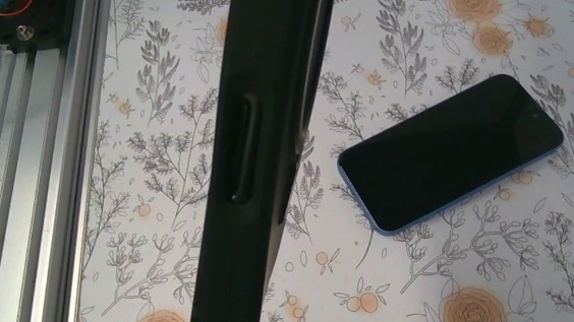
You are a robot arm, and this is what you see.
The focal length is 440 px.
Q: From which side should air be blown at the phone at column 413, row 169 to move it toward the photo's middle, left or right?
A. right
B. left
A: A
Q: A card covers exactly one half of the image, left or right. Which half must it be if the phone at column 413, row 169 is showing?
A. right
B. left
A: B
